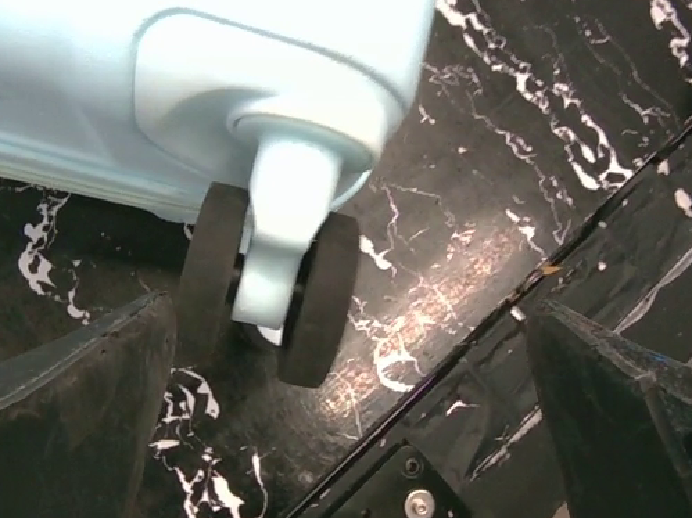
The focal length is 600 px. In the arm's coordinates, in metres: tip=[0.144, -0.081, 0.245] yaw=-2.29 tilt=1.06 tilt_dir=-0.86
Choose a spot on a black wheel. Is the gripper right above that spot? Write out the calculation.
Black wheel: pixel (318, 315)
Spot straight below the gripper: (334, 310)
Error right in the picture ≈ -0.004 m
Error up in the picture ≈ -0.001 m
Picture right, in the arm's axes = (cos(yaw), sin(yaw)) = (cos(-2.29), sin(-2.29)) = (-0.659, -0.752)
Picture up, in the arm's axes = (-sin(yaw), cos(yaw)) = (0.752, -0.659)
Move = error right * picture right + error up * picture up = -0.004 * (-0.659, -0.752) + (-0.001) * (0.752, -0.659) = (0.002, 0.004) m
Goal = tip + move = (0.144, -0.081) + (0.002, 0.004) = (0.146, -0.077) m
Length of the move = sqrt(0.002^2 + 0.004^2) = 0.004 m
Lined up (within 0.02 m)? 0.004 < 0.02, so yes
